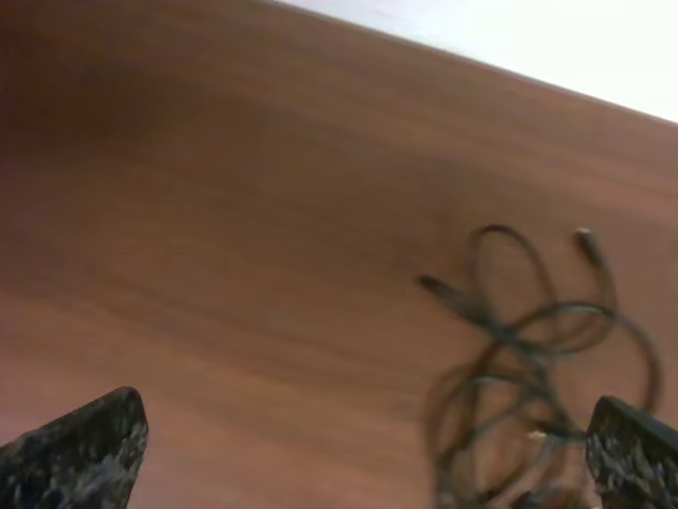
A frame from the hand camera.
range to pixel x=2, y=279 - 438 mm.
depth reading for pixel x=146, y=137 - 503 mm.
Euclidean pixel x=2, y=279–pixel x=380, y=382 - 355 mm.
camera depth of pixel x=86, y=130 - 503 mm.
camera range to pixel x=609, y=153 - 518 mm.
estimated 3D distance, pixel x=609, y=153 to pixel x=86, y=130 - 585 mm.
